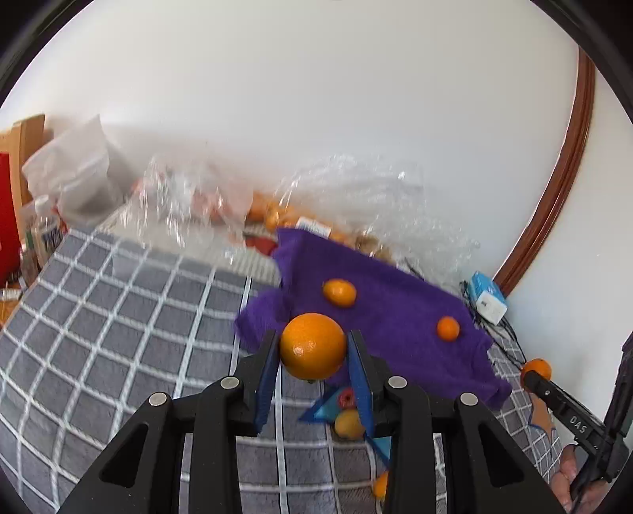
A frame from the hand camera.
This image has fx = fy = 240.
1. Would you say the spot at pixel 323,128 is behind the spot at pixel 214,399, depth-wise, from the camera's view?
yep
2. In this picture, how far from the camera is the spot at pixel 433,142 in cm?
40.5
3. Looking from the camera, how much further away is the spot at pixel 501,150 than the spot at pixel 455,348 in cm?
7.2
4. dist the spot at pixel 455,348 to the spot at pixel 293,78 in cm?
54.0
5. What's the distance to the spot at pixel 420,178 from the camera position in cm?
45.1
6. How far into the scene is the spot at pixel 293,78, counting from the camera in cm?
33.2
